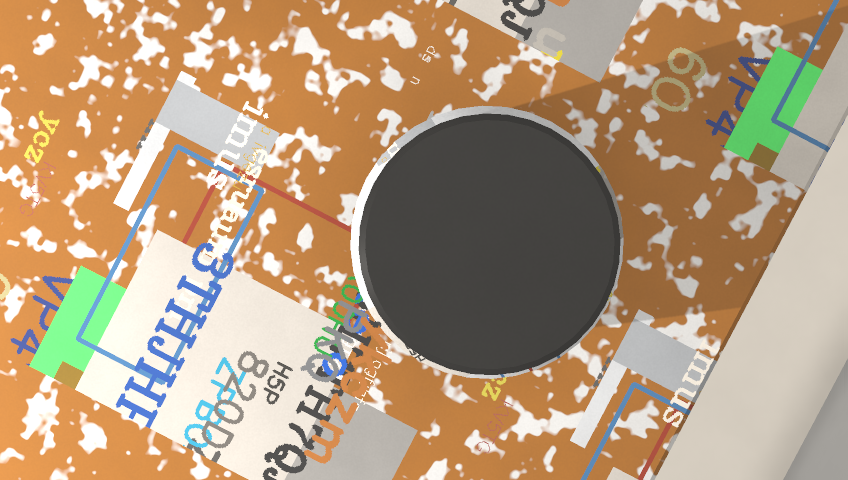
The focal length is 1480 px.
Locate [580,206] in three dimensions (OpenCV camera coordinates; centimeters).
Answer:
(4.5, -1.0, 42.6)

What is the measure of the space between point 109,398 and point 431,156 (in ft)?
0.649

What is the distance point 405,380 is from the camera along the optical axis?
557 millimetres

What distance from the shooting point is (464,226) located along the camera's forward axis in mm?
426

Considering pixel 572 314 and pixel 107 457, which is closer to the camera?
pixel 572 314

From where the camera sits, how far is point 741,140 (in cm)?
55.4

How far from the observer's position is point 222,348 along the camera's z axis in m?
0.557

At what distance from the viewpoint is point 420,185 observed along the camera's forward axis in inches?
16.76

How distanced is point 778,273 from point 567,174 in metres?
1.033

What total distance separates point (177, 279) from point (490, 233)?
0.566ft

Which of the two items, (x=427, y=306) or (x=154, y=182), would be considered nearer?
(x=427, y=306)

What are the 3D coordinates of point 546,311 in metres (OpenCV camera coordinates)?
(0.035, 0.021, 0.427)

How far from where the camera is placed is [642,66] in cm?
55.3

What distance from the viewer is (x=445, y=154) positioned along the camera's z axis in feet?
1.395

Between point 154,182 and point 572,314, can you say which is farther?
point 154,182

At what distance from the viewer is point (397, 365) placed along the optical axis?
0.557 meters

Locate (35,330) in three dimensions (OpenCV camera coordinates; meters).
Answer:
(-0.146, 0.034, 0.557)

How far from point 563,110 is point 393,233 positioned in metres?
0.149

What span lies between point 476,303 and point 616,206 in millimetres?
55

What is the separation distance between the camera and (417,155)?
0.425 m
